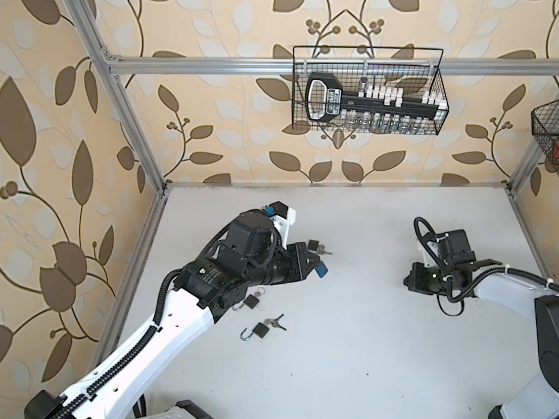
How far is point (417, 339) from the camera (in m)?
0.895
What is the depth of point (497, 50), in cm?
92.0
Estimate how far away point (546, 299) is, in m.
0.503
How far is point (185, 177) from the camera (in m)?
1.255
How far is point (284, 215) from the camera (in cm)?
68.0
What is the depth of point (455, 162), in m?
1.199
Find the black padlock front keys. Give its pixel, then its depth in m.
(261, 329), 0.915 m
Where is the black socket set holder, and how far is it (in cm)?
(326, 98), 85.8 cm
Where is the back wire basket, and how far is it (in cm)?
(336, 90), 84.0 cm
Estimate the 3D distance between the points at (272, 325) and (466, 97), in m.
0.801
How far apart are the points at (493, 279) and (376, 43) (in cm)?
62.3
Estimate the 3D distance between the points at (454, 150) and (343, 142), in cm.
34.7
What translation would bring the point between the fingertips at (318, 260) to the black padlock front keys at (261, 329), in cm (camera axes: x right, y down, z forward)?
-13.9, 18.9, 18.0
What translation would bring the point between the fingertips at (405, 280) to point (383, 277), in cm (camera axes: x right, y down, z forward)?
-5.1, -0.5, 2.8
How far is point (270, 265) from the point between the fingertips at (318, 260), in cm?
14.7
